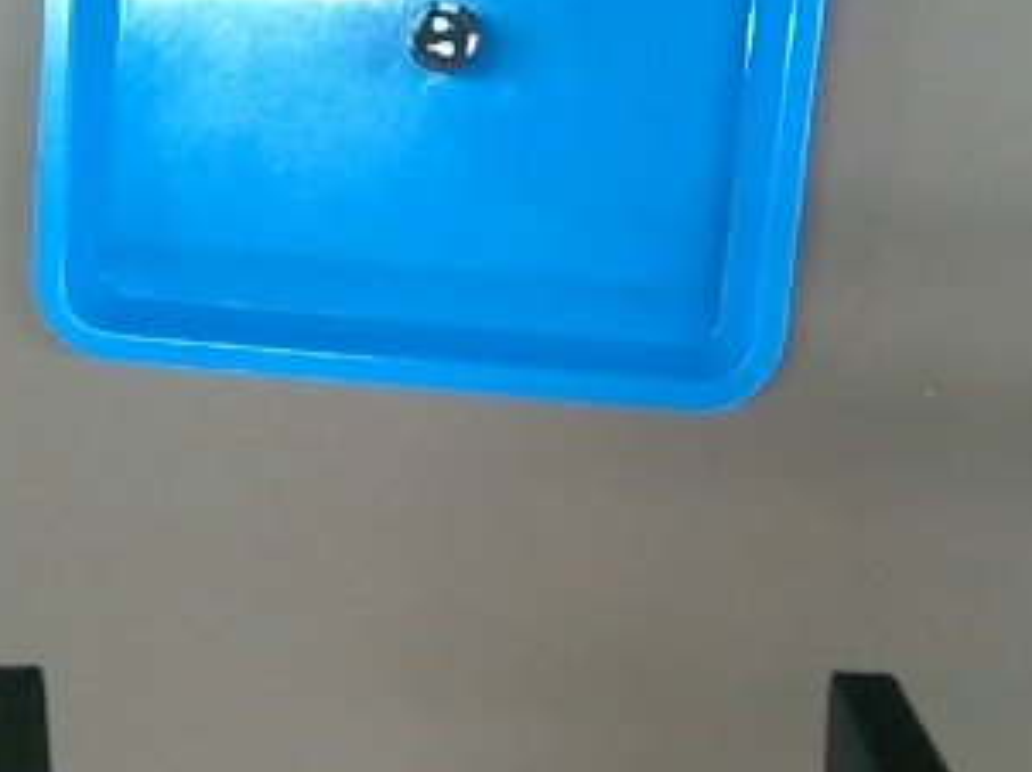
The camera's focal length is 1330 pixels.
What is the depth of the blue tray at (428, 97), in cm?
57.9
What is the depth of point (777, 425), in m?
0.622
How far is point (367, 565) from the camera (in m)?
0.630
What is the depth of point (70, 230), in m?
0.585
